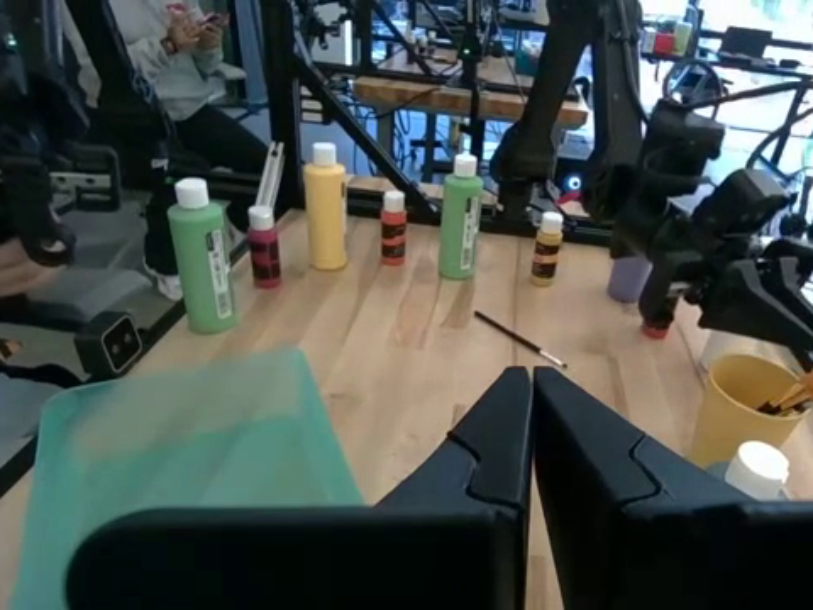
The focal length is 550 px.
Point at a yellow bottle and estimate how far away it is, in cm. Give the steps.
Location: (326, 171)
Edges: (322, 142), (329, 269)
Span in pixels = sqrt((329 - 322)^2 + (269 - 142)^2) = 127 px
Physical span: about 16.2 cm
Depth = focal length * physical span / span in pixels = 550 * 16.2 / 127 = 70.2 cm
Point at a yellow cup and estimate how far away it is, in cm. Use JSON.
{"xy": [751, 380], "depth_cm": 47.6}
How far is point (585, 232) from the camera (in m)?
0.900
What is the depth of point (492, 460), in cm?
6.8
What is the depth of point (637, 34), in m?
0.553
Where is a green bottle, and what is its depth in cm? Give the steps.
Location: (197, 219)
Edges: (189, 178), (217, 331)
Span in pixels = sqrt((217 - 189)^2 + (331 - 178)^2) = 156 px
Physical span: about 16.3 cm
Depth = focal length * physical span / span in pixels = 550 * 16.3 / 156 = 57.5 cm
